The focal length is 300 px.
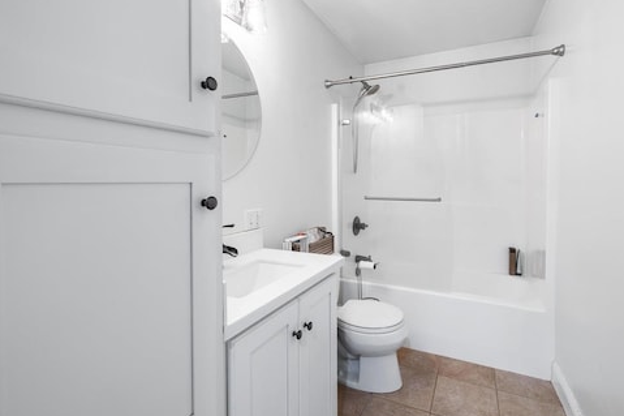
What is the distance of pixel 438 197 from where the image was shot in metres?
2.52

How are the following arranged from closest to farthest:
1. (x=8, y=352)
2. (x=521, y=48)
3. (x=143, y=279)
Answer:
1. (x=8, y=352)
2. (x=143, y=279)
3. (x=521, y=48)

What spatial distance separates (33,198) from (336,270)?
99 cm

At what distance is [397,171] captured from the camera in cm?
264

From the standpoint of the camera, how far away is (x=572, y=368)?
1.36 meters

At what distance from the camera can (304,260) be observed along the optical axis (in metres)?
1.34

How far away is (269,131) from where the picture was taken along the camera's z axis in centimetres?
167

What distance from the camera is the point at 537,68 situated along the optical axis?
191 cm

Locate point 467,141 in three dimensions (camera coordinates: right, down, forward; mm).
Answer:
(1380, -590, 2386)

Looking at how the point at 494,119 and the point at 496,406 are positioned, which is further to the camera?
the point at 494,119

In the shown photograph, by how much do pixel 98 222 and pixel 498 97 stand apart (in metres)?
2.74

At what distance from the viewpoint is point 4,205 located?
458 mm

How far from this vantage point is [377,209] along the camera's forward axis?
2716mm

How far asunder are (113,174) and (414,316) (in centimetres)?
203

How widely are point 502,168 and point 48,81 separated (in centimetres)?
270

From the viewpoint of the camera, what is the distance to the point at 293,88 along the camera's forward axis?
1820mm

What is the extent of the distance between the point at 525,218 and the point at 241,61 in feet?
7.77

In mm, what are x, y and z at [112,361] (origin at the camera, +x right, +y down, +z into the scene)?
(-336, 263, 592)

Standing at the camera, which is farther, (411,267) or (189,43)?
(411,267)

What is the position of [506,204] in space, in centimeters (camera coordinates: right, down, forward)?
(166, -4, 229)

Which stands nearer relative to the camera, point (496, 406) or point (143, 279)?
point (143, 279)

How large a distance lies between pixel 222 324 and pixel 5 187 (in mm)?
492

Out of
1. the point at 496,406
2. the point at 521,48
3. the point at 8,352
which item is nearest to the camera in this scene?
the point at 8,352
